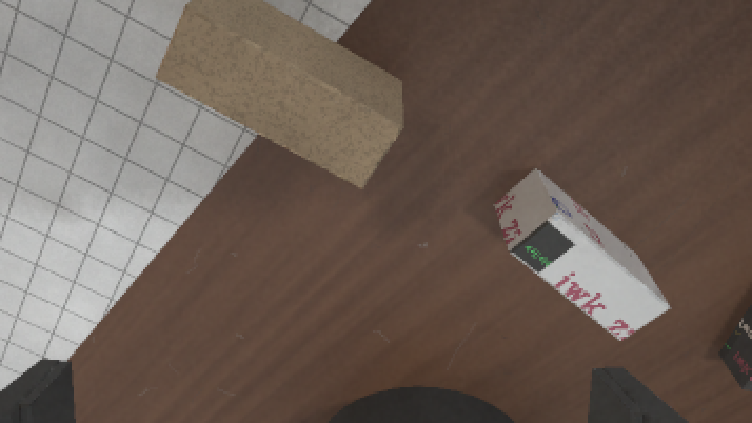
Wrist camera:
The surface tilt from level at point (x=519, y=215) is 90°.
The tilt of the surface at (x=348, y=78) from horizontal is 90°.
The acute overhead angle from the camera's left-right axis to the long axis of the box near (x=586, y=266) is 41°.
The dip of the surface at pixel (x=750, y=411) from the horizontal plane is 0°.
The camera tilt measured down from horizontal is 59°.
